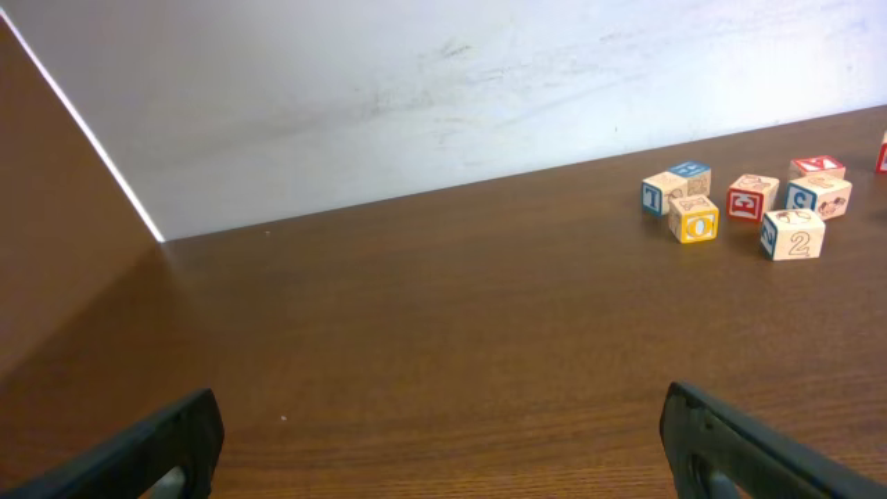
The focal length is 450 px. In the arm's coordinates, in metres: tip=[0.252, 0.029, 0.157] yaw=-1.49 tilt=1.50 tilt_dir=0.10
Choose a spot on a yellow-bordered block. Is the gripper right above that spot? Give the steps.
Yellow-bordered block: pixel (695, 214)
Going straight down, the gripper lands: below the image
Gap right in the image ≈ 0.187 m
Gap up in the image ≈ 0.280 m
Image right, in the arm's axes = (cos(yaw), sin(yaw)) = (cos(-1.49), sin(-1.49)) = (0.081, -0.997)
Image up, in the arm's axes = (-sin(yaw), cos(yaw)) = (0.997, 0.081)
Move = gap right · image right + gap up · image up = 0.187 · (0.081, -0.997) + 0.280 · (0.997, 0.081) = (0.294, -0.164) m
New position = tip + move = (0.252, 0.029) + (0.294, -0.164) = (0.546, -0.135) m
Length of the move = √(0.294² + (-0.164)²) = 0.337 m
Lined up (within 0.02 m)? 0.337 ≥ 0.02, so no
